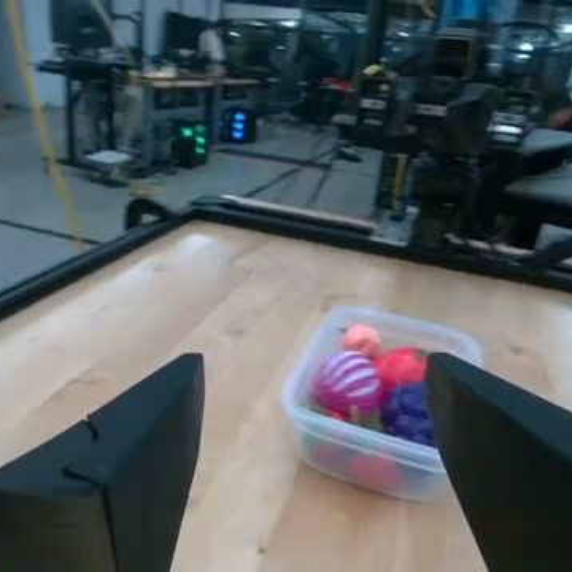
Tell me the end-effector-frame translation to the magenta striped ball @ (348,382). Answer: 0.041 metres to the right / 0.124 metres down / 0.215 metres forward
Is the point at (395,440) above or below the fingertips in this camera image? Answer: Below
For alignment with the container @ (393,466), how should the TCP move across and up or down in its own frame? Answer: 0.061 metres to the right / 0.146 metres down
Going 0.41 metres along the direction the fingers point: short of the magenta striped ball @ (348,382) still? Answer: No
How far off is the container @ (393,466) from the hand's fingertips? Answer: 0.221 metres
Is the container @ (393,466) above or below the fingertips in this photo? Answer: Below
